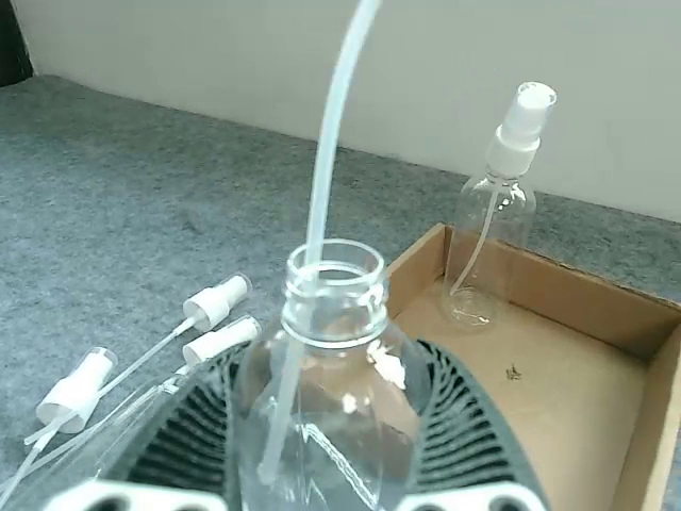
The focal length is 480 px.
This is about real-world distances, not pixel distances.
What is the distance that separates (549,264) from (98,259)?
305mm

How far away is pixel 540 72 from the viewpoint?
392 millimetres

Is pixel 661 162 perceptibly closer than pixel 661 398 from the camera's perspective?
No

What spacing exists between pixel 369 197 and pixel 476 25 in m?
0.164

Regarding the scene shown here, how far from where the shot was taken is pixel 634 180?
1.329 feet

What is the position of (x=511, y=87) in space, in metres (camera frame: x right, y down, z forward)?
(0.134, -0.143, 0.407)

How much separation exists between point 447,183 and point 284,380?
372 millimetres

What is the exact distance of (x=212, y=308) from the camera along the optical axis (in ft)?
0.934

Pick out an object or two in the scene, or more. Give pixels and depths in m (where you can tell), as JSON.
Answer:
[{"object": "spray top fitted", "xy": [518, 138], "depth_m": 0.225}, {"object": "cardboard box", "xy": [563, 393], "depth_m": 0.260}, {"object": "clear bottle", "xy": [325, 351]}]

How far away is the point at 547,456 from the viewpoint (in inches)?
9.09

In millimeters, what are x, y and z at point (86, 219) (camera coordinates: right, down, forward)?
(-212, -29, 385)

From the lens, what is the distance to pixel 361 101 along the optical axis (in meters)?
0.471

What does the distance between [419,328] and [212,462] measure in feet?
0.723

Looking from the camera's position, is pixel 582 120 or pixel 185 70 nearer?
pixel 582 120

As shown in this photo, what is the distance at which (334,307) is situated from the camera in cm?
9.6

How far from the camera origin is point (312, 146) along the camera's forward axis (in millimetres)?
502

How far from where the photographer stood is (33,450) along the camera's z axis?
0.728 ft

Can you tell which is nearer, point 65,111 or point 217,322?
point 217,322
